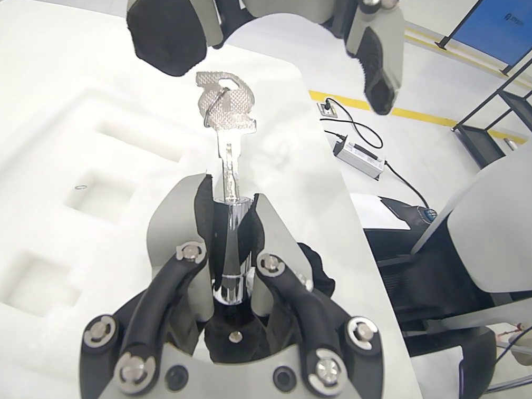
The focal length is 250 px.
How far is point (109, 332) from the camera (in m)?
0.07
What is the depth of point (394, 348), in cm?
27.4
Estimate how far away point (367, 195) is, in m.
0.76
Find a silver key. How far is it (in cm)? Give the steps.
Position in the image: (225, 108)
Edge pixels: (223, 72), (236, 200)
Size in the image = sqrt((236 - 223)^2 + (200 - 72)^2) = 129 px
True size ≈ 6.4 cm
Distance = focal length * true size / size in the image = 250 * 6.4 / 129 = 12.4 cm
